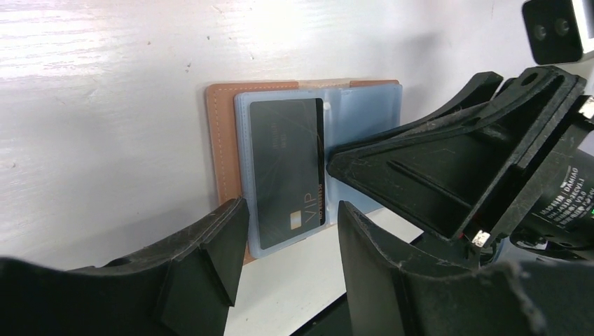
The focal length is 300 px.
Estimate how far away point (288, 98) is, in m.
0.17
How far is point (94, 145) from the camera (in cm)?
12.7
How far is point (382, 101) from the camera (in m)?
0.23
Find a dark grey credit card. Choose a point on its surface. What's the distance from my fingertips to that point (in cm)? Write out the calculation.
Where the fingertips would meet: pixel (291, 205), depth ≈ 14.9 cm
Dark grey credit card: pixel (285, 120), depth ≈ 17.6 cm
Ahead = object depth − fingertip depth = 17.6 − 14.9 = 2.7 cm
Right of the fingertips ≈ -0.4 cm
Down from the fingertips ≈ -4.6 cm
Straight-line distance = √(ahead² + right² + down²) = √(2.7² + (-0.4)² + (-4.6)²) = 5.3 cm
